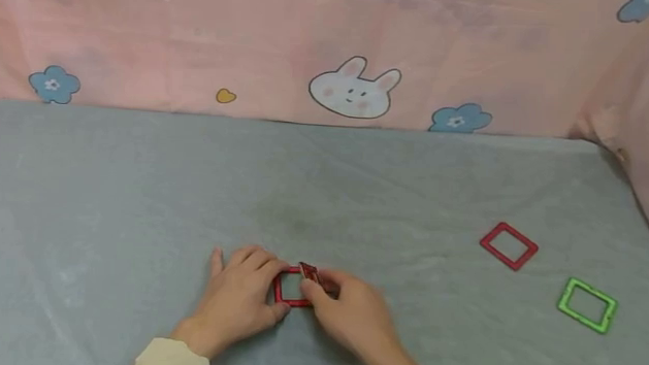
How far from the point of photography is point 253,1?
2.047 feet

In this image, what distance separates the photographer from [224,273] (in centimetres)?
58.1

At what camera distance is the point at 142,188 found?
0.679 metres

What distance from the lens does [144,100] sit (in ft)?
2.431

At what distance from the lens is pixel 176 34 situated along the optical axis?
25.89 inches

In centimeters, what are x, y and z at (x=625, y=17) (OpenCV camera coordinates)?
(34.4, -21.7, 65.4)

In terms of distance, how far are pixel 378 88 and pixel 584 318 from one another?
0.398m

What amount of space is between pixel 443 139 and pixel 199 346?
51.4 centimetres

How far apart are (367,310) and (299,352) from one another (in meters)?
0.129

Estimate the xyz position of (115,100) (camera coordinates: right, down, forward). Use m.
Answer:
(-0.330, -0.143, 0.740)

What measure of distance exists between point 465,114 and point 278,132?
0.277 metres

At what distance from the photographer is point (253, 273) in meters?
0.584

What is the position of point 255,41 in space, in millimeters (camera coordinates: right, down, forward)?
(-94, -217, 673)

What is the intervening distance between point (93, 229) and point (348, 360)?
14.26 inches

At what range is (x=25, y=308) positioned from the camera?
0.567m

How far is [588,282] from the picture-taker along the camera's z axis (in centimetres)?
73.1

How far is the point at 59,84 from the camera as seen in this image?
28.01 inches
